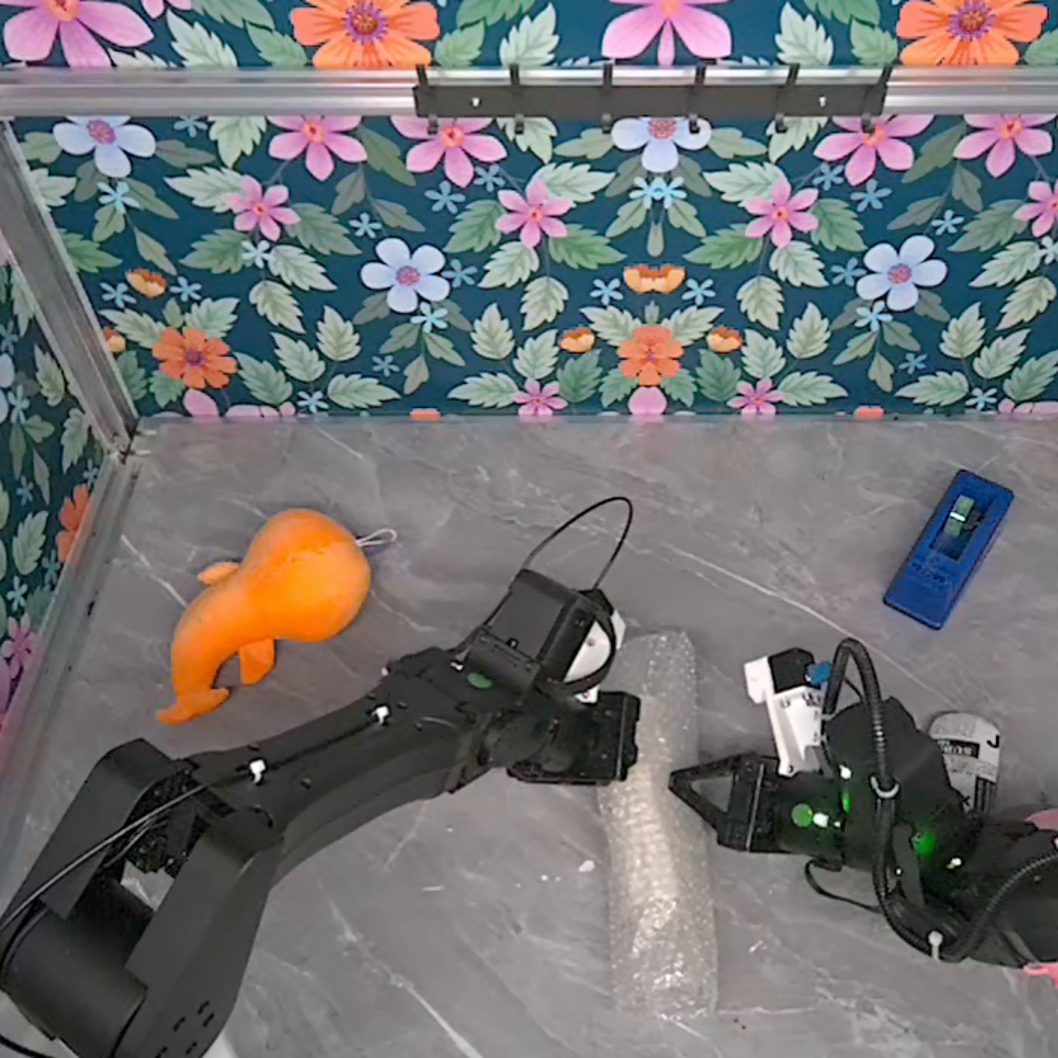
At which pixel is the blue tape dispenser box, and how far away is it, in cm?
(927, 587), 102.5 cm
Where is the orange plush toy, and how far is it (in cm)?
(303, 576), 99.9 cm
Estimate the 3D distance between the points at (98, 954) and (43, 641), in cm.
72.7
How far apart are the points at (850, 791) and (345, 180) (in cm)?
71.1
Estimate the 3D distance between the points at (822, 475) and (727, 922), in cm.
50.1
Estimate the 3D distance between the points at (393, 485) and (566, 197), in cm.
35.0
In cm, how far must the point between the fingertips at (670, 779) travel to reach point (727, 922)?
13.0
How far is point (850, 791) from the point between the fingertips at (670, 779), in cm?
19.3
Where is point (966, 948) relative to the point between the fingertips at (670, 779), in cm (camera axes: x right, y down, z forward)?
16.3, 5.6, -19.6
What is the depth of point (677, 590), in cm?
110.3
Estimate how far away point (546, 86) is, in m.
0.95
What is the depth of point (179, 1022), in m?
0.47
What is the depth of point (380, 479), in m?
1.18
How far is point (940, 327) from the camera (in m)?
1.17
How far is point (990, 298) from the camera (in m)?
1.15
